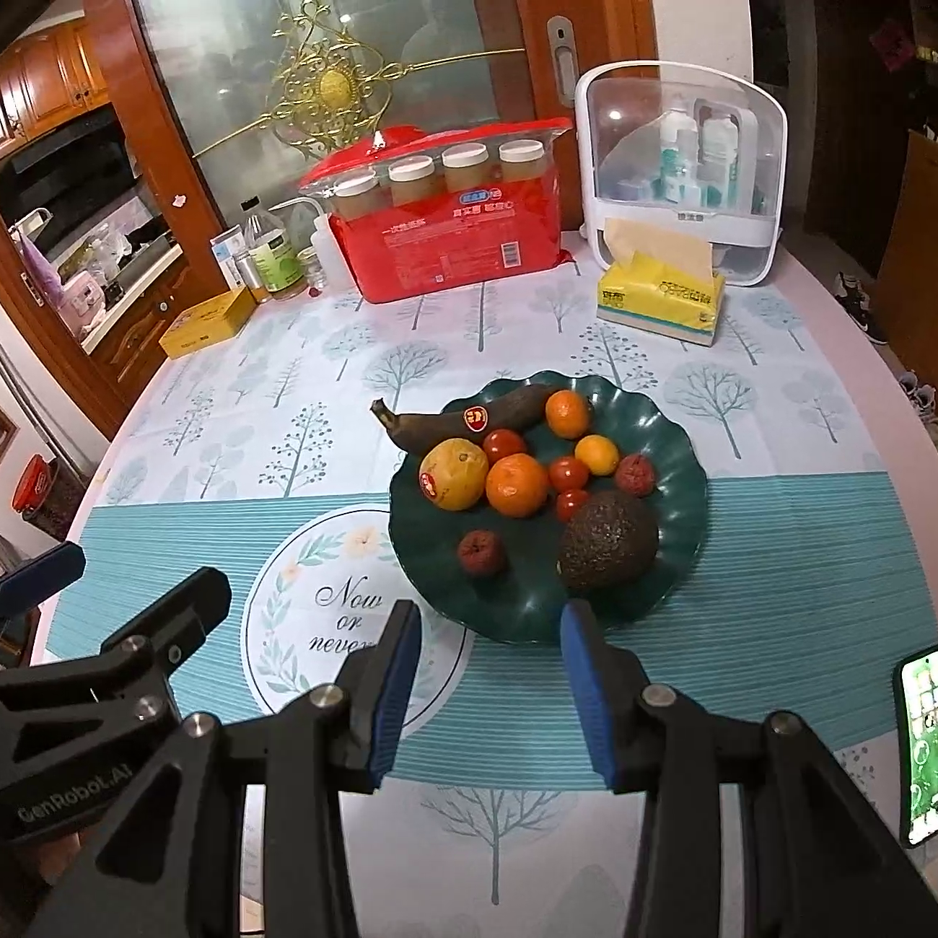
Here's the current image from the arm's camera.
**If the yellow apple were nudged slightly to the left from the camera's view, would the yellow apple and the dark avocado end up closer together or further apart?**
further apart

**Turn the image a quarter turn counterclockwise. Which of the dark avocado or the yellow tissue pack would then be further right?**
the dark avocado

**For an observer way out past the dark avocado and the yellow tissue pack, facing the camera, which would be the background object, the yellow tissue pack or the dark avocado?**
the dark avocado

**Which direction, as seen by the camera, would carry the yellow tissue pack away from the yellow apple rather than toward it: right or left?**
right

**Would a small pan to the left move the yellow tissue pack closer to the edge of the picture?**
yes

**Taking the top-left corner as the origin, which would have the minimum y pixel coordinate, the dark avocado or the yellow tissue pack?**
the yellow tissue pack

